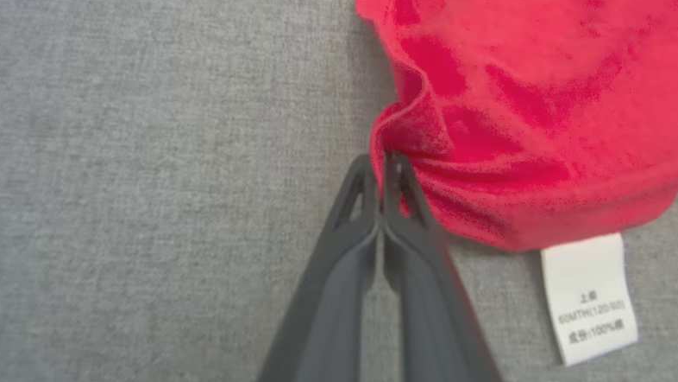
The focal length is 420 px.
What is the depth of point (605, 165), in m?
0.129
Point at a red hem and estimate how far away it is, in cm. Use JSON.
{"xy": [419, 138], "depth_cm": 11.7}
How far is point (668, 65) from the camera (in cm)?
14.3
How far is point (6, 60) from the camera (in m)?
0.123
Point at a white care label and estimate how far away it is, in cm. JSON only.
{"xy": [587, 297], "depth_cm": 11.9}
